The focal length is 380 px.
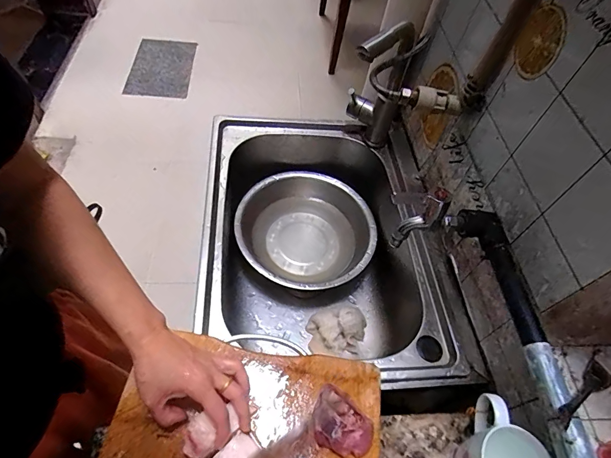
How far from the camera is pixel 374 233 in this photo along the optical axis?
0.749 metres

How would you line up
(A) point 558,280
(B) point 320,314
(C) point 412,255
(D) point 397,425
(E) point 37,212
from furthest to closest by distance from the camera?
1. (B) point 320,314
2. (C) point 412,255
3. (D) point 397,425
4. (A) point 558,280
5. (E) point 37,212

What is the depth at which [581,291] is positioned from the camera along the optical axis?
36.5 cm

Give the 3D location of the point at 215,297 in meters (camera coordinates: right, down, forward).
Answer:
(-0.130, 0.099, 0.543)

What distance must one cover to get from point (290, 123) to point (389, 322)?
1.428 feet

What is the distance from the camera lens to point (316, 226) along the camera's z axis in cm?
82.0

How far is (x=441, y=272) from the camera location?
60.5 cm

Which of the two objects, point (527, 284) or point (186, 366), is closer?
point (186, 366)

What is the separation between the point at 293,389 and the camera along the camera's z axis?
17.59 inches

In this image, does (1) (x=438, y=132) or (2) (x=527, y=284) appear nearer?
(2) (x=527, y=284)

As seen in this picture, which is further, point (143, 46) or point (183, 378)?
point (143, 46)

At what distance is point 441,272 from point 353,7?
65.07 inches

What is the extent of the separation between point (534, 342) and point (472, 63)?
1.475 feet

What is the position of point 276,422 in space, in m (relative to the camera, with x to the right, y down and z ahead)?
(-0.033, 0.220, 0.427)

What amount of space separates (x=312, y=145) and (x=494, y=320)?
1.640 ft

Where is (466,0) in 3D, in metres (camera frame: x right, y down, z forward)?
(0.238, -0.338, 0.554)

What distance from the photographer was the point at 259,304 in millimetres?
720

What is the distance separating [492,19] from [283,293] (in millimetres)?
565

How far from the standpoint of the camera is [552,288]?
1.320 ft

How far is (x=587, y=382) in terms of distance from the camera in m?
0.385

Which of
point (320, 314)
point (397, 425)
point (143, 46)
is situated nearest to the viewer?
point (397, 425)

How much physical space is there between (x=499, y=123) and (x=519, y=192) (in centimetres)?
9.9

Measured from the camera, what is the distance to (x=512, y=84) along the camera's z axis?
1.507ft
